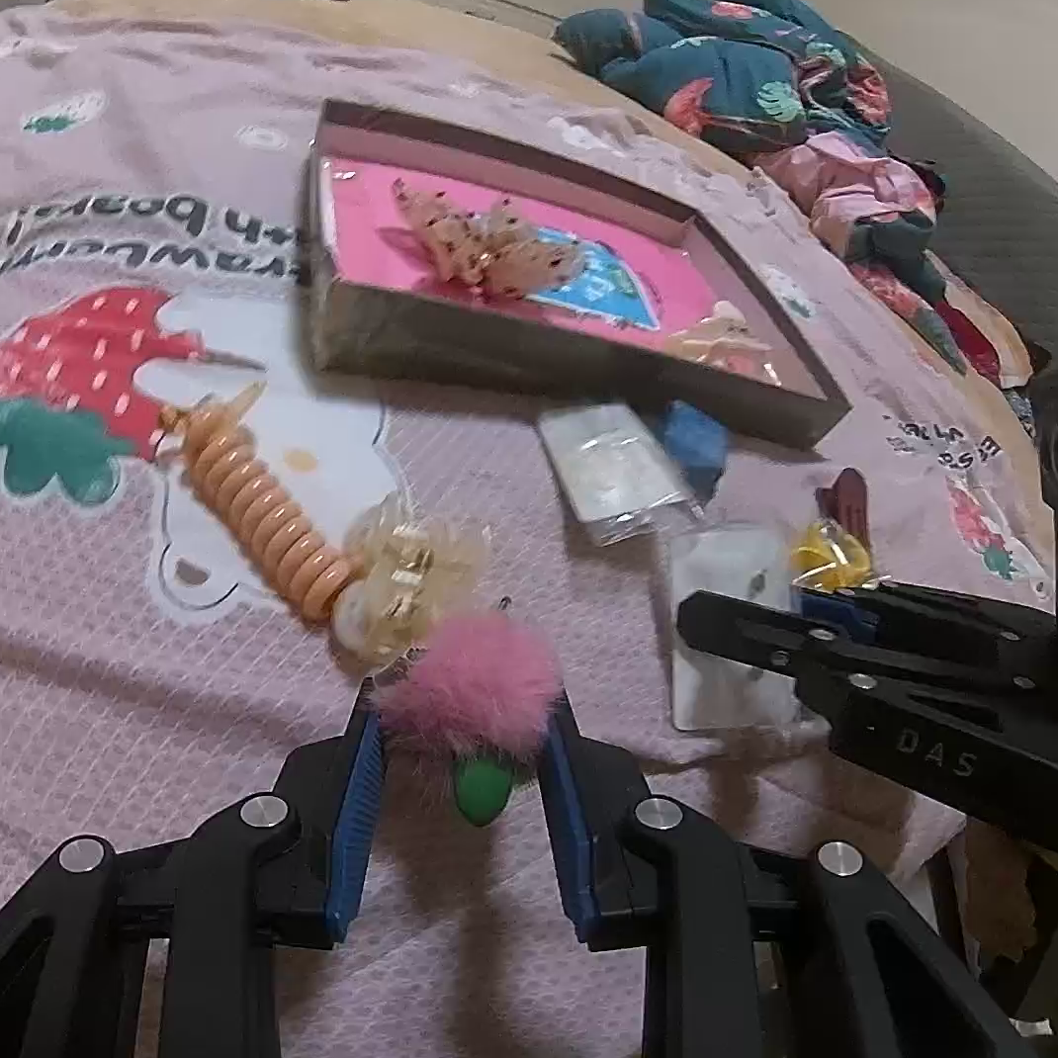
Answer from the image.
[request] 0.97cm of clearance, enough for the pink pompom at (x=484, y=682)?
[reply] no
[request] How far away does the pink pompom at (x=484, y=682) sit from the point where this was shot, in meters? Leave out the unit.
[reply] 0.10
